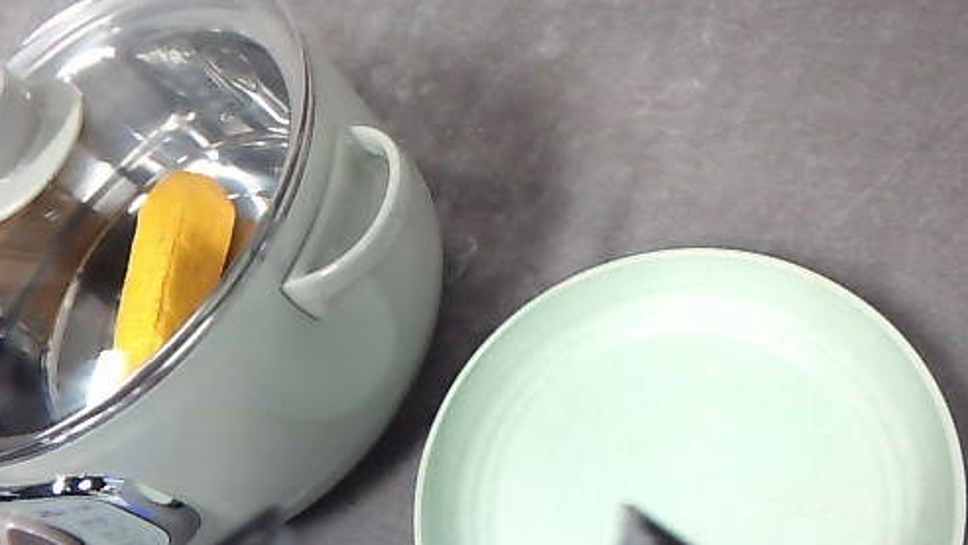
Question: In a list sorted by decreasing x-coordinate, would an object exactly at the image centre come before or after the lid?
Answer: Before

Question: If air were blown at the lid from the outside inward toward the photo's middle, which way would the lid be pushed, right or left?
Answer: Right

